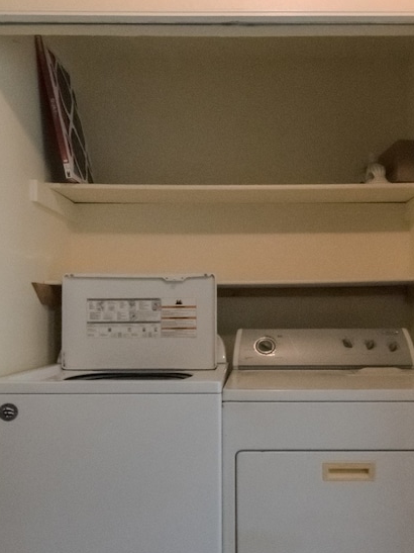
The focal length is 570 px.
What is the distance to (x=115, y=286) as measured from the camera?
2036 millimetres

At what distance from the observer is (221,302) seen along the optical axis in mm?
2451

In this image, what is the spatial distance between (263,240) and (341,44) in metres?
0.86

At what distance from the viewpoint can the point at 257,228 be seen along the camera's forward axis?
8.00ft

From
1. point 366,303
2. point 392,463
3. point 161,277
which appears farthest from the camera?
point 366,303

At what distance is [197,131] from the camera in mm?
2523

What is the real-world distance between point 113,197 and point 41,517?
4.12 feet

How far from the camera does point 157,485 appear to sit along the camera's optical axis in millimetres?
1568

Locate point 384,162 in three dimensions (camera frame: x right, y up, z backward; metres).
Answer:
(0.73, 0.47, -2.29)

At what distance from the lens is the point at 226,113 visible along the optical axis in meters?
2.52

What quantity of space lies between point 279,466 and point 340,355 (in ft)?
2.27

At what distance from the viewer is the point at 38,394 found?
5.25 feet

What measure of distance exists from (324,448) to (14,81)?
1.52 metres

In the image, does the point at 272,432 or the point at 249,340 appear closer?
the point at 272,432

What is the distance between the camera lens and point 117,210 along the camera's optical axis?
8.11ft

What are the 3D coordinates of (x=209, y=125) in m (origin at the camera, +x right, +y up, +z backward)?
(0.01, 0.66, -2.52)

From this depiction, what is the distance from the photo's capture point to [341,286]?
2323mm

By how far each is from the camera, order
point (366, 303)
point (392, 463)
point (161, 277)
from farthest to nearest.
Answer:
point (366, 303) > point (161, 277) > point (392, 463)

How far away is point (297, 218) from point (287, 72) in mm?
657

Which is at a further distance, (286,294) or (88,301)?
(286,294)

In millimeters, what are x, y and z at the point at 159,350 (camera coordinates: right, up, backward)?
(-167, -260, -1996)

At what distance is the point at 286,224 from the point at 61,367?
1.10m

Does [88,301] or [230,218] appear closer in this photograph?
[88,301]
